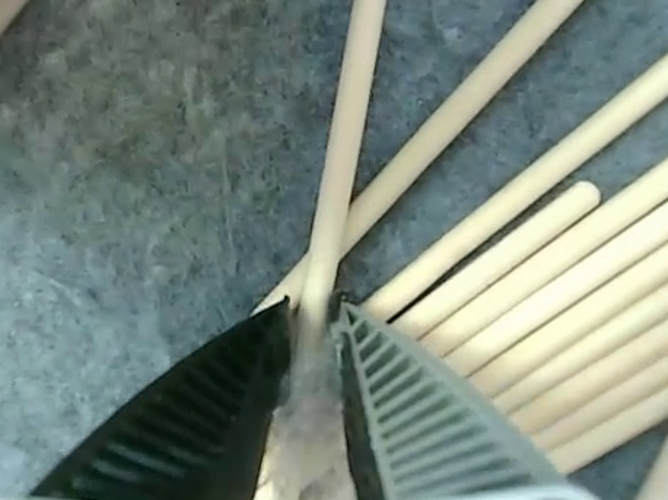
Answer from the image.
### Estimate, in the real 3D scene, the distance from pixel x=89, y=166 to pixel x=387, y=446. Tell me briefly.
The segment joining pixel x=89, y=166 and pixel x=387, y=446 has a length of 8.1 centimetres.

### Estimate, in the real 3D scene, the distance from pixel x=188, y=376 to pixel x=272, y=233. Tell me briefly.
The segment joining pixel x=188, y=376 and pixel x=272, y=233 has a length of 3.6 centimetres.

### Estimate, in the real 3D scene, the distance from pixel x=202, y=147 to pixel x=158, y=229. Tell me briefly.
The segment joining pixel x=202, y=147 and pixel x=158, y=229 has a length of 1.9 centimetres.

### Between pixel x=202, y=147 and pixel x=387, y=446, which is nearer the lens? Tell me briefly.
Between pixel x=387, y=446 and pixel x=202, y=147, the one more in the foreground is pixel x=387, y=446.

